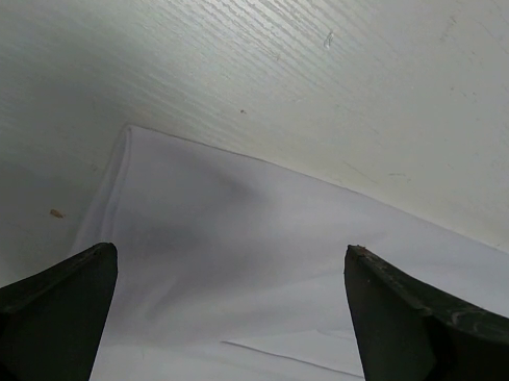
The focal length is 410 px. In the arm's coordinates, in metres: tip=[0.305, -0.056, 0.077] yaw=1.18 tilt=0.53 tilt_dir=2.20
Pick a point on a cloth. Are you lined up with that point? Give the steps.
Cloth: at (228, 354)
Where the gripper would land: (194, 188)
Error right in the picture ≈ 0.016 m
Error up in the picture ≈ -0.119 m
Picture right, in the arm's axes = (cos(yaw), sin(yaw)) = (cos(1.18), sin(1.18)) = (0.381, 0.925)
Picture up, in the arm's axes = (-sin(yaw), cos(yaw)) = (-0.925, 0.381)
Move = error right × picture right + error up × picture up = 0.016 × (0.381, 0.925) + (-0.119) × (-0.925, 0.381) = (0.116, -0.031) m
Goal = tip + move = (0.305, -0.056) + (0.116, -0.031) = (0.421, -0.087) m
Length of the move = √(0.116² + (-0.031)²) = 0.120 m
Lined up (within 0.02 m)? 0.120 ≥ 0.02, so no
